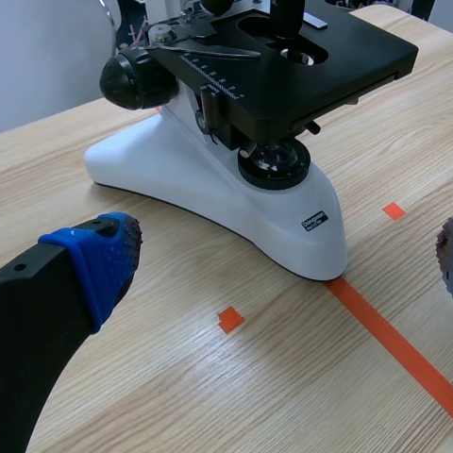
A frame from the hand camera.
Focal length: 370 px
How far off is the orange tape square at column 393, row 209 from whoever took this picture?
40.7 cm
